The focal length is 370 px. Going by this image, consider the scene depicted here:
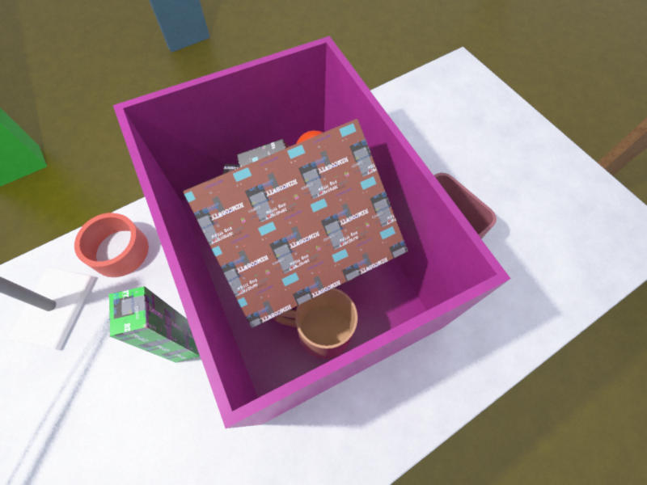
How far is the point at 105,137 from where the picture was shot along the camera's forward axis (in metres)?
1.90

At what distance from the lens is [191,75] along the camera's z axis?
6.878 ft

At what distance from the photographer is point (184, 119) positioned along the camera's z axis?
51.6 centimetres

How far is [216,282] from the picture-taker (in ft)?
1.95

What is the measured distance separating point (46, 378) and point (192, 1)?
6.975ft

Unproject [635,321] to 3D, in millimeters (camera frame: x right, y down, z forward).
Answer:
(1279, 323, 1533)

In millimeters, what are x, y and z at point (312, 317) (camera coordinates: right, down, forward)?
(-17, 114, 568)

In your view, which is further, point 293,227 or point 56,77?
point 56,77

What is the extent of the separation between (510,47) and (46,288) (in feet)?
8.48

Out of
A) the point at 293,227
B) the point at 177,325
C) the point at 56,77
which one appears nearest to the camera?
the point at 293,227

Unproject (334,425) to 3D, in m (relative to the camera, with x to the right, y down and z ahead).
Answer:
(0.015, 0.251, 0.511)

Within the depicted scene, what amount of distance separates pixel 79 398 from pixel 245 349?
23.5 cm

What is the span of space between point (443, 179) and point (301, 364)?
372 mm

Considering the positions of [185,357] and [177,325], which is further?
[185,357]

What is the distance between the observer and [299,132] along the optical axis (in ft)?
2.13

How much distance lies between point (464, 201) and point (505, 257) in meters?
0.12

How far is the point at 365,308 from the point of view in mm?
579

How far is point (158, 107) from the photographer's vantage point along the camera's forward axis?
18.97 inches

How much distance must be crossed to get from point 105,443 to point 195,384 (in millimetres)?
131

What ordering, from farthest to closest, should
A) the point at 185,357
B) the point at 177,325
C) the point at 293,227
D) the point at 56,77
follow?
the point at 56,77 > the point at 185,357 > the point at 177,325 > the point at 293,227

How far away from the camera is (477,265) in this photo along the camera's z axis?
399 millimetres

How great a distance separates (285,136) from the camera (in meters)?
0.64

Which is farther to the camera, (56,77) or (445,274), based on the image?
(56,77)
